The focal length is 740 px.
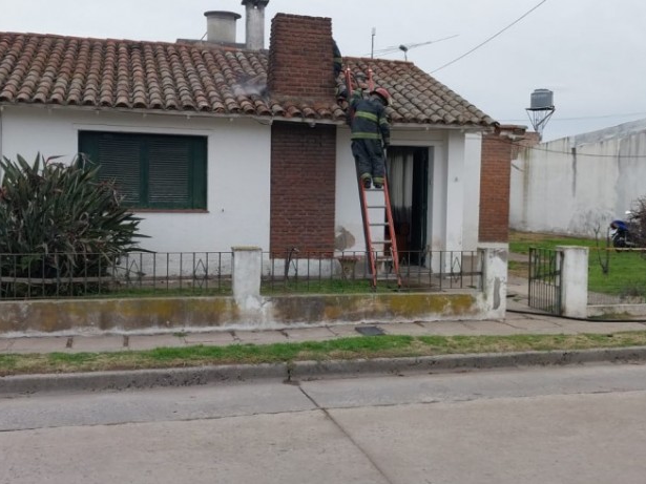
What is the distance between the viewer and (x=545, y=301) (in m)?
10.8

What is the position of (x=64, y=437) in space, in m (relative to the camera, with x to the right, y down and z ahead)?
(-1.92, 1.45, 5.43)

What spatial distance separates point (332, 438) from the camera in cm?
550

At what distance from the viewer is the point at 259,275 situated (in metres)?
8.93

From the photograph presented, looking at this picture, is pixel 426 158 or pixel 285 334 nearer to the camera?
pixel 285 334

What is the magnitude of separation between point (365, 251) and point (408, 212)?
246 cm

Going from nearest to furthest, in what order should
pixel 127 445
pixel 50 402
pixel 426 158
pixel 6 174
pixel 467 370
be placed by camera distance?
1. pixel 127 445
2. pixel 50 402
3. pixel 467 370
4. pixel 6 174
5. pixel 426 158

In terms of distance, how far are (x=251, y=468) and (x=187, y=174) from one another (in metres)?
7.67

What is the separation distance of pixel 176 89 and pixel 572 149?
64.7 ft

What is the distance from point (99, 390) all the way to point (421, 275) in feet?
19.2

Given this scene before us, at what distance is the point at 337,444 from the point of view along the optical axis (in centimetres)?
536

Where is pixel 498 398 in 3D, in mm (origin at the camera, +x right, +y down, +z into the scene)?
(1601, 1430, 6772)

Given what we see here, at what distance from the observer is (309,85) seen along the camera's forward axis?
40.1 ft

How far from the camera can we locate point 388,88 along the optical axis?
1366cm

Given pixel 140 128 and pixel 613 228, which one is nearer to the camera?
pixel 140 128

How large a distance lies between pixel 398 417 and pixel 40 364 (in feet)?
11.3

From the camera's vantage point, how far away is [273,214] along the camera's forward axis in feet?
39.7

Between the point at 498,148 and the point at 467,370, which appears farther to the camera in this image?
the point at 498,148

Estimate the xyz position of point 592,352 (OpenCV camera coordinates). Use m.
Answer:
(3.02, 1.24, 8.33)

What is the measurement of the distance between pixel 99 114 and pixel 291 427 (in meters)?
7.11

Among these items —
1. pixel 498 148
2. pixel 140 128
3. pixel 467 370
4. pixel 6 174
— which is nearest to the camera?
pixel 467 370

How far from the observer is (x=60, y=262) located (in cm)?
900

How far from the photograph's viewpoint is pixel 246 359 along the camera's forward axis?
24.2 feet
